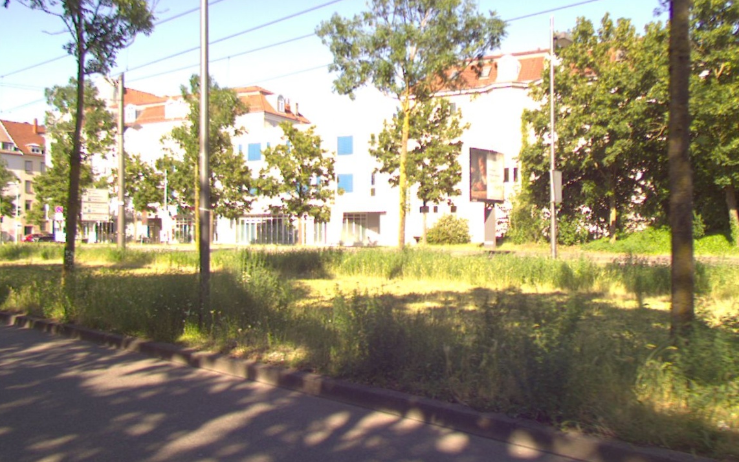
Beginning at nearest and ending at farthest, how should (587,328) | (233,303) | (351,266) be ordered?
(233,303) → (587,328) → (351,266)

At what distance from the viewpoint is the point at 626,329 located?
819cm

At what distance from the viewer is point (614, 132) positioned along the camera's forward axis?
28.6 metres

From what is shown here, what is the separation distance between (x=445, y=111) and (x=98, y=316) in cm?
3133

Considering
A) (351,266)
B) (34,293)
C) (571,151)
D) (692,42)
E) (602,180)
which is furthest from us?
(602,180)

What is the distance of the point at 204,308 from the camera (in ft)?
26.3

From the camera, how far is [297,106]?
245 ft

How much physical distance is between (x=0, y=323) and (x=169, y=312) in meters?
4.10

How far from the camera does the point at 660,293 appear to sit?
1231 cm

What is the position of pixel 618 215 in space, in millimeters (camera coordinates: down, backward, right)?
(-753, -31844, 12474)

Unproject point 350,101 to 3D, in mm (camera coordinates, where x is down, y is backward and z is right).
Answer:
(-3839, -19645, -567)

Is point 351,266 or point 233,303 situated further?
point 351,266

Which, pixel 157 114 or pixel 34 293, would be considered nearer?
pixel 34 293

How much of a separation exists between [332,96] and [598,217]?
60.5 feet

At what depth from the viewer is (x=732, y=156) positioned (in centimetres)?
2355

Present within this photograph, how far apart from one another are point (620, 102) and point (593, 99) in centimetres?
258

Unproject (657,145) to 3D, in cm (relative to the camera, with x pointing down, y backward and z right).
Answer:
(-379, -2908, 1316)

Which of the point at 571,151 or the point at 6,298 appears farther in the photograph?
the point at 571,151

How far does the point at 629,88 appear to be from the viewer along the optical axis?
87.7 ft

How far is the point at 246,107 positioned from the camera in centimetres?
2604

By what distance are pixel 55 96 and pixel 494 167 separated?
2276 centimetres

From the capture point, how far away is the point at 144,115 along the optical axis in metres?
78.0

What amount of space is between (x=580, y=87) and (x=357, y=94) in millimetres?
18330
